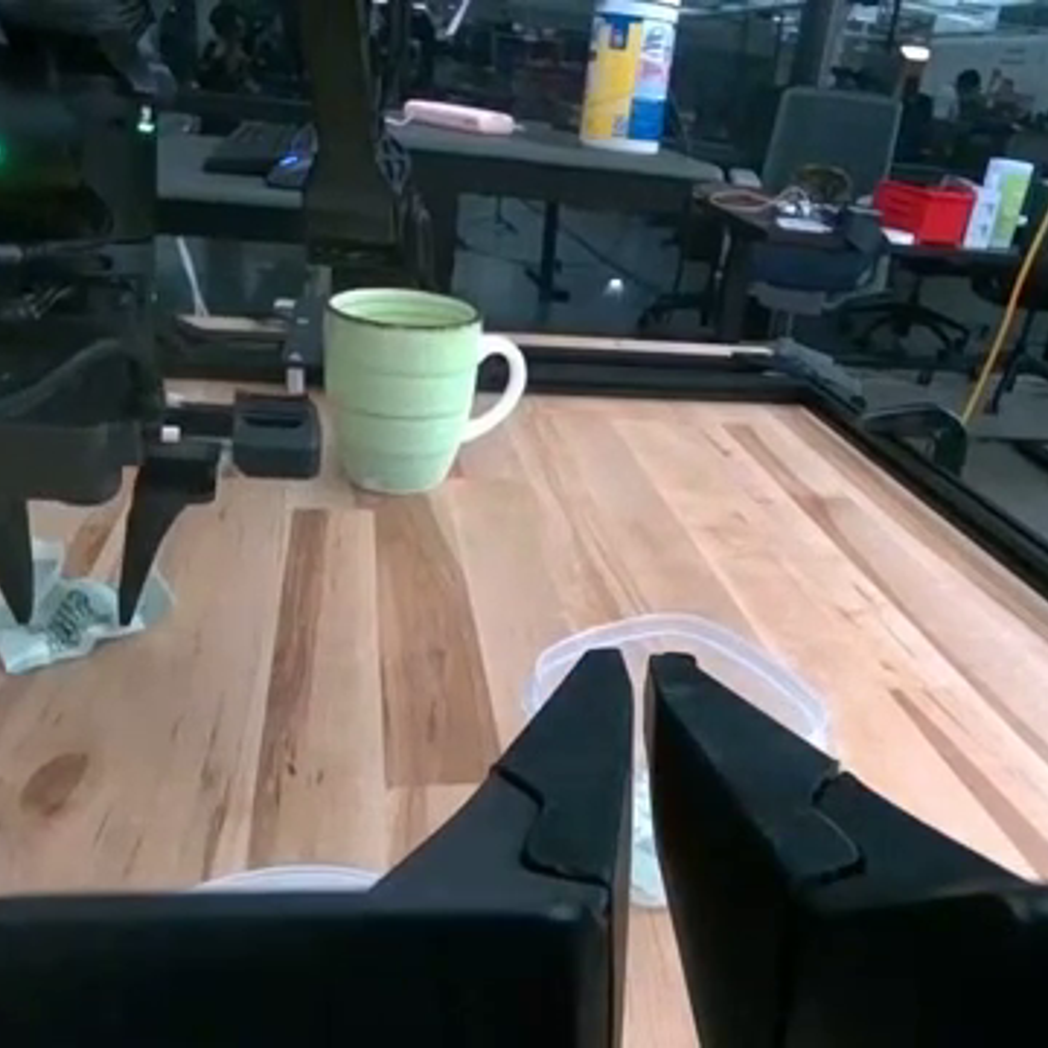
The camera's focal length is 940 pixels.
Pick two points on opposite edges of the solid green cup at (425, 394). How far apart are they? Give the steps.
Real span ≈ 12.1 cm
Endpoints: (425, 295), (425, 490)
Span in the image = 490 − 295 = 195 px
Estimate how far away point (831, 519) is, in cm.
59.2
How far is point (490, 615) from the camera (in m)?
0.443
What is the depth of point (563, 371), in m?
0.783
